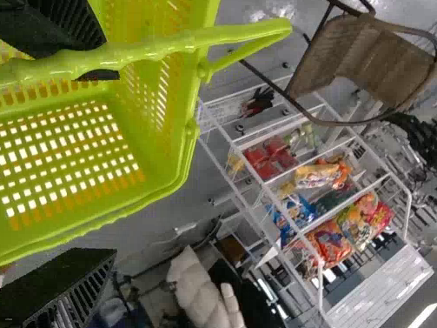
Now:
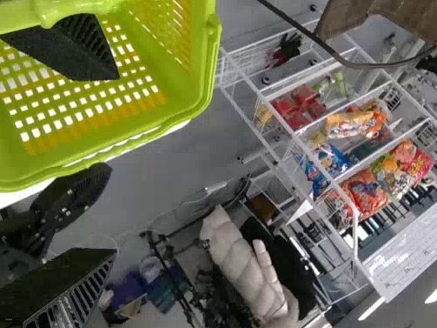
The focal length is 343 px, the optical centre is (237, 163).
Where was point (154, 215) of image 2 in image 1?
[120, 255]
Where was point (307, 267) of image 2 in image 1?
[274, 311]
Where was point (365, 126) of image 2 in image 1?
[331, 178]
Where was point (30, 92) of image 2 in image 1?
[19, 168]
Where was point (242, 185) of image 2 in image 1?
[213, 226]
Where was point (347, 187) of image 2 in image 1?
[314, 237]
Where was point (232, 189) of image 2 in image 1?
[202, 229]
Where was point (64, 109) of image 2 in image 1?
[50, 185]
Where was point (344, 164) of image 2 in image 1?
[311, 214]
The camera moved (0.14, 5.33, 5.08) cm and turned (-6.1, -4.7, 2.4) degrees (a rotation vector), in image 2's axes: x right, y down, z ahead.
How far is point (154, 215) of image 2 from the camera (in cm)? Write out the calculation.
Same point in image 1: (120, 255)
Lens distortion: small
Without the rotation = (120, 255) rotated by (6.1, 4.7, -2.4) degrees = (156, 219)
Shift in y = 219 - 215 = 4 px, too small to triangulate
Depth ≈ 309.0 cm
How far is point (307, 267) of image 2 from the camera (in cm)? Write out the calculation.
Same point in image 1: (274, 311)
Lens distortion: small
Without the rotation = (274, 311) rotated by (6.1, 4.7, -2.4) degrees = (306, 269)
Shift in y = 269 - 267 = 2 px, too small to triangulate
Depth ≈ 327.7 cm
